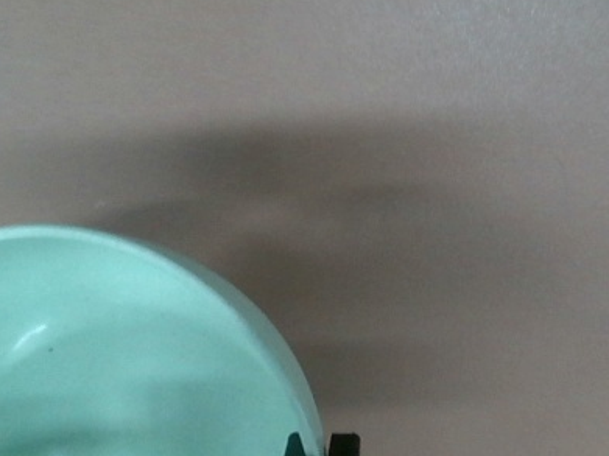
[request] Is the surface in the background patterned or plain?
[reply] It is plain, with only soft shadows across it.
[request] What's the camera's distance to the spot at column 440, row 131 (meters)? No need to be exact. Number only.
[reply] 0.21
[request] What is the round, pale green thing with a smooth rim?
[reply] It looks like a bowl.
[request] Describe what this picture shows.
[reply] A mint green bowl sits partly in view at the lower left on a plain greyish-brown surface with soft shadows, and the dark tips of a gripper show at the bottom edge.
